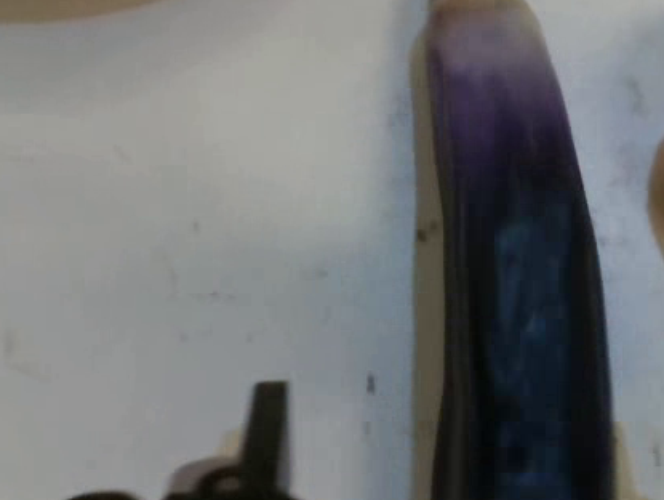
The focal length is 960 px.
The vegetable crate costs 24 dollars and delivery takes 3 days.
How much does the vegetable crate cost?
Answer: 24 dollars
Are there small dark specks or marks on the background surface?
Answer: Yes, there are several small dark marks on it.
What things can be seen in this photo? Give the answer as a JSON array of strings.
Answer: ["dark purple eggplant", "pale surface", "dark gripper-like part", "tan object at the top left edge", "brown object at the right edge"]
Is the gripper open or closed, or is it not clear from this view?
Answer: Not clear from this view
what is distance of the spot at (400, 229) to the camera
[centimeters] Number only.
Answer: 25.3
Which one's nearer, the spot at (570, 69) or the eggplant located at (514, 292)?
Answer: eggplant located at (514, 292)
